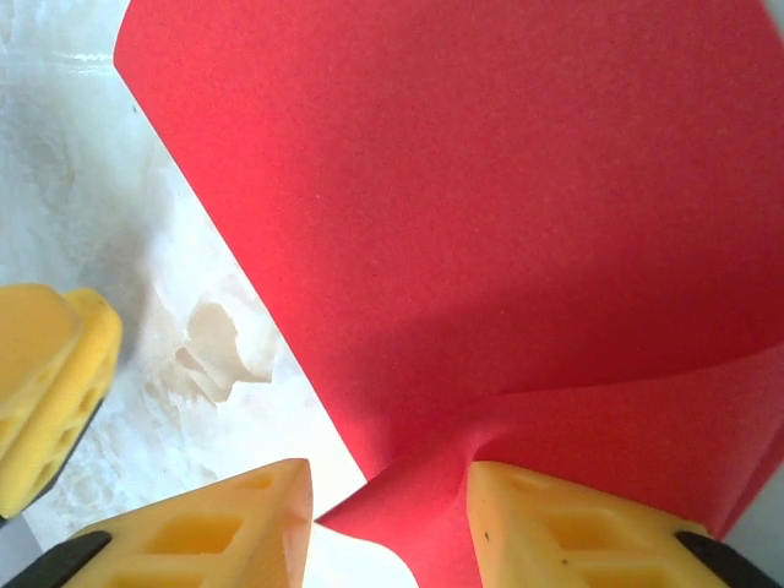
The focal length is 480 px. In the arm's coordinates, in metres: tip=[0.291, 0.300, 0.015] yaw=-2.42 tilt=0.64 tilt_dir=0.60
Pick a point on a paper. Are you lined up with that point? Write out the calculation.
Paper: at (490, 221)
Going straight down, the gripper lands at: (395, 481)
Offset right in the image ≈ 0.014 m
Offset up in the image ≈ 0.053 m
Image right, in the arm's axes = (cos(yaw), sin(yaw)) = (cos(-2.42), sin(-2.42)) = (-0.751, -0.661)
Image up, in the arm's axes = (-sin(yaw), cos(yaw)) = (0.661, -0.751)
Move = offset right × image right + offset up × image up = 0.014 × (-0.751, -0.661) + 0.053 × (0.661, -0.751) = (0.025, -0.049) m
Target = tip + move = (0.291, 0.300) + (0.025, -0.049) = (0.316, 0.251) m
Length of the move = √(0.025² + (-0.049)²) = 0.055 m
Lined up (within 0.02 m)? 0.055 ≥ 0.02, so no
